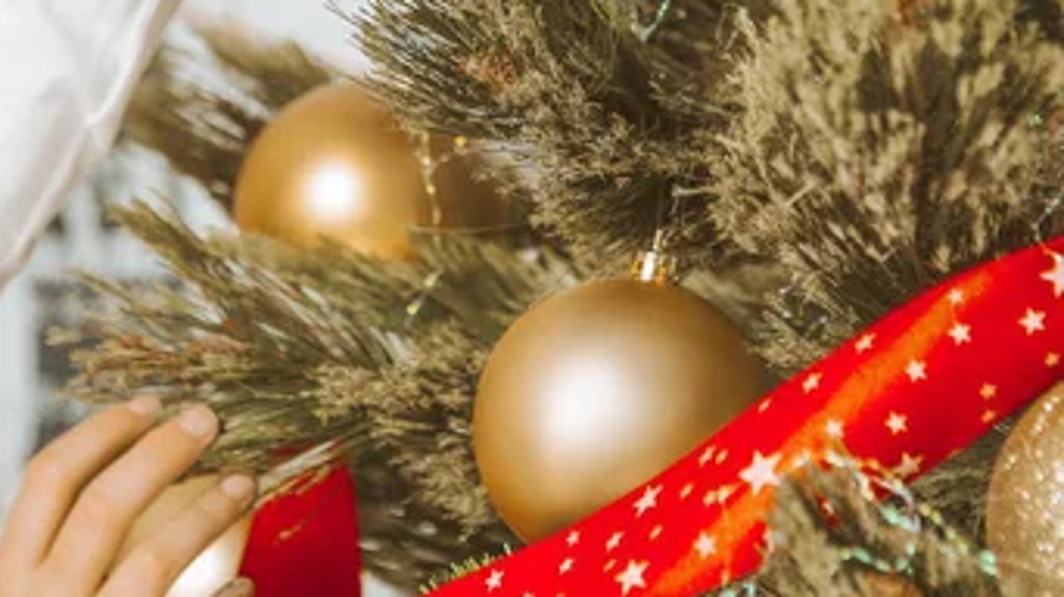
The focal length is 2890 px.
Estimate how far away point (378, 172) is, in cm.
100.0
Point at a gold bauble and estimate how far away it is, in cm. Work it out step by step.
Pixel: (605, 396)
Opposite edges: (480, 474), (726, 318)
Apparent size = √((726 − 480)² + (474 − 318)²) = 291 px
Actual size ≈ 8.0 cm
Depth = focal length × actual size ÷ apparent size = 2890 × 8.0 ÷ 291 = 79.5 cm
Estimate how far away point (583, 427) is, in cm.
79.0
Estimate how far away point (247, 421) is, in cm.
89.6
